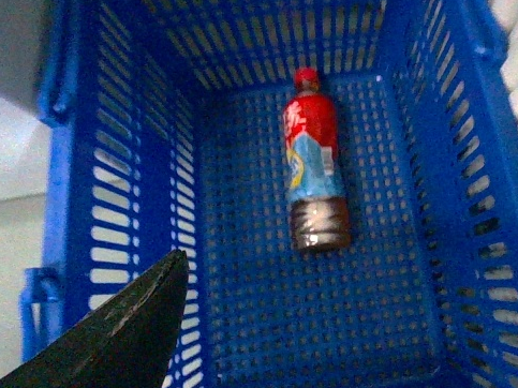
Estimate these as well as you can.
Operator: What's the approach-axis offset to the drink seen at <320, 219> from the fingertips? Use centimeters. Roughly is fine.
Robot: Something like 30cm.
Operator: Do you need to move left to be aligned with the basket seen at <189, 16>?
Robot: Yes
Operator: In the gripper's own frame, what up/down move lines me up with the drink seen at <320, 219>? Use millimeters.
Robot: It's 208mm down.
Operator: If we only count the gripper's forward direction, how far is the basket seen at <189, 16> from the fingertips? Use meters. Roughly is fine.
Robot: Looks like 0.37m.
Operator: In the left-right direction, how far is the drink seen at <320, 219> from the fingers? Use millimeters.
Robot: 14mm to the left, approximately.
